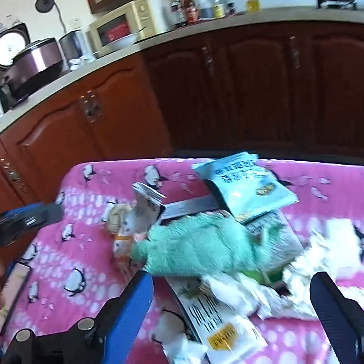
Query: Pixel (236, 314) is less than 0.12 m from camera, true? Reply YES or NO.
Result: NO
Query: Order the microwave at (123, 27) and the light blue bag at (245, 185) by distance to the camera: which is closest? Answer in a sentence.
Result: The light blue bag is closest.
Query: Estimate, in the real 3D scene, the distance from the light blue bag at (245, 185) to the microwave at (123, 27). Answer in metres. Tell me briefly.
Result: Straight line: 1.498 m.
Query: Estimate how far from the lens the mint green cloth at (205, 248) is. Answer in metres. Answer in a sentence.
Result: I'd say 0.195 m.
